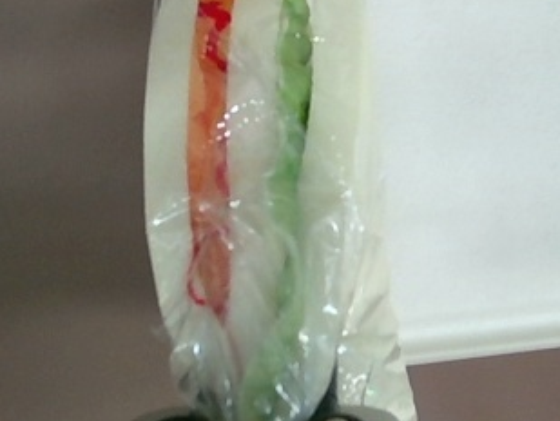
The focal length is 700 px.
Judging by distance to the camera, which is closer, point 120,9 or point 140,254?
point 120,9

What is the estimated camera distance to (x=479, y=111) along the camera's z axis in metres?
0.31

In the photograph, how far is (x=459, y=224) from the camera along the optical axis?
0.33 m

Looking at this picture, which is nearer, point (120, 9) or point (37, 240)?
point (120, 9)

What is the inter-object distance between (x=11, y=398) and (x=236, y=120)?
30.9 centimetres

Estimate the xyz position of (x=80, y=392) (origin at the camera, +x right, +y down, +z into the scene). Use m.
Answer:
(-0.100, 0.092, 0.384)

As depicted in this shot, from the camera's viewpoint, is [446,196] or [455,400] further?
[455,400]

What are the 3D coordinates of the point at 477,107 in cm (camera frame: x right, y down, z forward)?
(8.9, -4.6, 30.6)

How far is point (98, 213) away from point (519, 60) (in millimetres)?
204

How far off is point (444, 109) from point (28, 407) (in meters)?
0.26

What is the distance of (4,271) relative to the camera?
1.163 feet

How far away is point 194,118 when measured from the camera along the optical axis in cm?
13.0

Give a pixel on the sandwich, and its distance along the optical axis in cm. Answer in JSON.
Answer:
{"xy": [260, 196], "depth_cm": 12.4}

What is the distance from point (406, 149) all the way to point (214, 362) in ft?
0.69

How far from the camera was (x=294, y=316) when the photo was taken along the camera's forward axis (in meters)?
0.12

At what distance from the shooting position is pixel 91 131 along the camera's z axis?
0.32m

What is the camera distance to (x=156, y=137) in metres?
0.13

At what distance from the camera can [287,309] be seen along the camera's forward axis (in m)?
0.12
